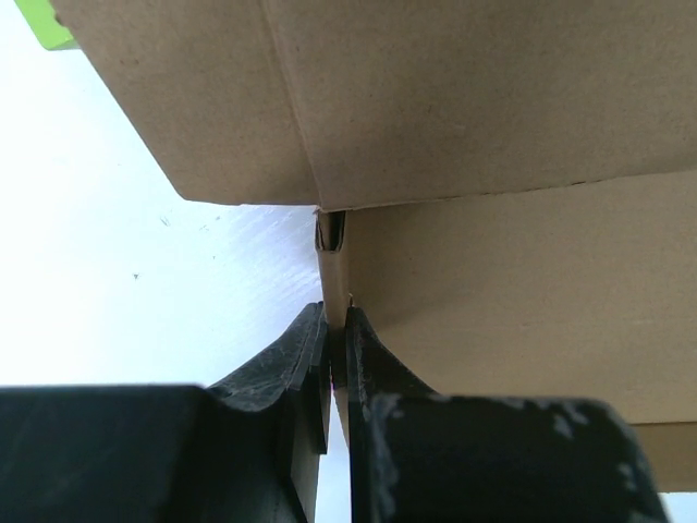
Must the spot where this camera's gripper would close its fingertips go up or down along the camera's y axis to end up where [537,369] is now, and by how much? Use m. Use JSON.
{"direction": "down", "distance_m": 0.027}

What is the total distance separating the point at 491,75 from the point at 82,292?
17.8 cm

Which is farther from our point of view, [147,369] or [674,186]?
[147,369]

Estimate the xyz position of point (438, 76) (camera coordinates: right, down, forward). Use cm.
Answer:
(1.5, -3.3, 7.5)

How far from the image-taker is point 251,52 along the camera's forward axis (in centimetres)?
6.9

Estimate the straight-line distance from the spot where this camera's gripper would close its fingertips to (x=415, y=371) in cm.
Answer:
5.2

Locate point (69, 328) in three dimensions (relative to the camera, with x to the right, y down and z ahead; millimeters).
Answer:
(-126, 28, 187)

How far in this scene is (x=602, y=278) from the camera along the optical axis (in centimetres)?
14.9

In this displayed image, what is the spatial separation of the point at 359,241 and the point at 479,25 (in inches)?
3.37

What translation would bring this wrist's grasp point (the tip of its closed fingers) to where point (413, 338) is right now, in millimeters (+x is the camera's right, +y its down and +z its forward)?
(28, 13, 20)

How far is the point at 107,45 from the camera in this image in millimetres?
68

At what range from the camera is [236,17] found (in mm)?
65

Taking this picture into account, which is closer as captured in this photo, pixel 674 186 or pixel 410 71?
pixel 410 71

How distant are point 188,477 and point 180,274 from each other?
0.490ft

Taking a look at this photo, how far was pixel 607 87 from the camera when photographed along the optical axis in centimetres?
7.5

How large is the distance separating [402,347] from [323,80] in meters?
0.12

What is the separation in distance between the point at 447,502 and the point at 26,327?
0.719 feet

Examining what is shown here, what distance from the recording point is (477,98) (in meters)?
0.08

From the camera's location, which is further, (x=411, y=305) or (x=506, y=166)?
(x=411, y=305)

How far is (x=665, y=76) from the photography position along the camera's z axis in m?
0.07

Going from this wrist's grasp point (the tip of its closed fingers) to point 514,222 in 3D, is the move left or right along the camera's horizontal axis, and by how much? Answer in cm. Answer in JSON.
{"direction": "right", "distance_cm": 5.8}

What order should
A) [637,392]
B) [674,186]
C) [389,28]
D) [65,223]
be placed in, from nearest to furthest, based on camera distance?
[389,28] < [674,186] < [65,223] < [637,392]

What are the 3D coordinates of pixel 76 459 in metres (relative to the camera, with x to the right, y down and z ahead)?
(-0.020, 0.014, 0.031)

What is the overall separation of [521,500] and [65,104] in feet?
0.56

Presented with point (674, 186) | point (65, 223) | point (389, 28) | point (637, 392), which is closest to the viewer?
point (389, 28)

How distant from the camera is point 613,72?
7.2 cm

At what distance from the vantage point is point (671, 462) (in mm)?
202
